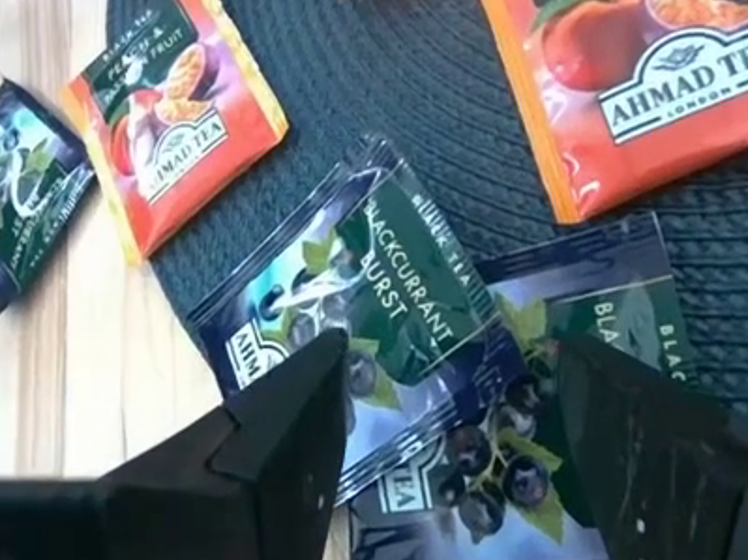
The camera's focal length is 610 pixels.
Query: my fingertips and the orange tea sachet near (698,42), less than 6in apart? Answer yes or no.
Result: Yes.
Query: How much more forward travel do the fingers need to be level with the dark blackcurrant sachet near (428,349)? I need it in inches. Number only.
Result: 0.6
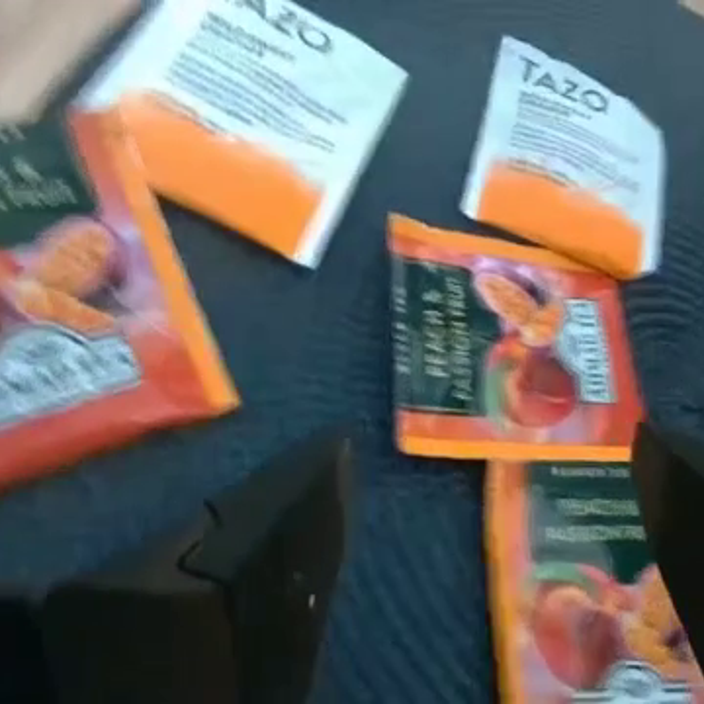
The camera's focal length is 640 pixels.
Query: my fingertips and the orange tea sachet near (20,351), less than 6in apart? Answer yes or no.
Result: Yes.
